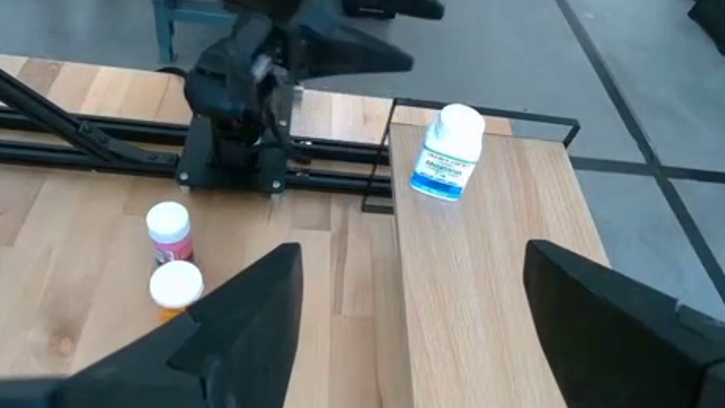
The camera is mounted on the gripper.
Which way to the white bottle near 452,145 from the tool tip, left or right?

right

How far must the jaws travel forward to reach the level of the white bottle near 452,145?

0.315 metres

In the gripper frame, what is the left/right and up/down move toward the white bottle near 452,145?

0.057 metres to the right, 0.069 metres down

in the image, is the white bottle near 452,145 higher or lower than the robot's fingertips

higher

